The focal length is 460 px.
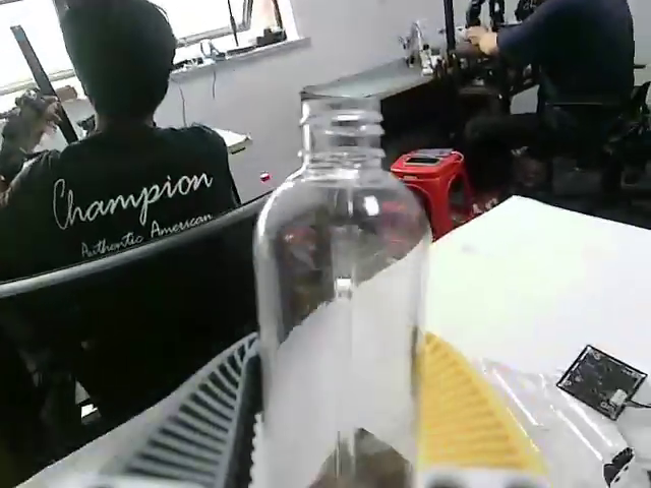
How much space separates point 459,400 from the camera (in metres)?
0.098

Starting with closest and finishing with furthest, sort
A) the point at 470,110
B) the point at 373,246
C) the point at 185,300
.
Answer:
the point at 373,246, the point at 185,300, the point at 470,110

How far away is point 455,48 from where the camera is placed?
2.095 meters

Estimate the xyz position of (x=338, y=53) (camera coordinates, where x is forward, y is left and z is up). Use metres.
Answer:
(2.382, -0.062, 0.988)

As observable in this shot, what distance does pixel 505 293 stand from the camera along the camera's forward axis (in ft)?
2.054

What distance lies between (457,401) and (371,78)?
2360 millimetres

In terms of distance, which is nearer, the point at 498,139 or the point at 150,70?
the point at 150,70

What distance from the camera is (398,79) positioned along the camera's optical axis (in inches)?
84.76

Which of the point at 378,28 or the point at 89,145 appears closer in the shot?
the point at 89,145

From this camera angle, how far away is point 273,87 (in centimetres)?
225.6

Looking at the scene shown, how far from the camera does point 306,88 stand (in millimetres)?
2343

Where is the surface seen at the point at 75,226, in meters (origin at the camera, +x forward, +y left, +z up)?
(0.807, 0.438, 0.032)

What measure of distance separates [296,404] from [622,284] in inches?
24.39

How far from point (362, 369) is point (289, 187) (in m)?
0.046

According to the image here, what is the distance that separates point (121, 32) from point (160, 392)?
58.2 cm

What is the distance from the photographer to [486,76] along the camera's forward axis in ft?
6.811

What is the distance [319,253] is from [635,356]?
1.735ft

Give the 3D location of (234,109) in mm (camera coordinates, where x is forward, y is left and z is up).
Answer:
(2183, 436, 641)

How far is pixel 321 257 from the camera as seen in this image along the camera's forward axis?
0.331 ft

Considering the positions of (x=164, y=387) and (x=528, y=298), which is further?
(x=164, y=387)

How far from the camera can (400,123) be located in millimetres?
2389

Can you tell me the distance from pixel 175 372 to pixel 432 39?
2.027m

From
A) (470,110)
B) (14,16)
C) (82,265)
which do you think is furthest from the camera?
(470,110)
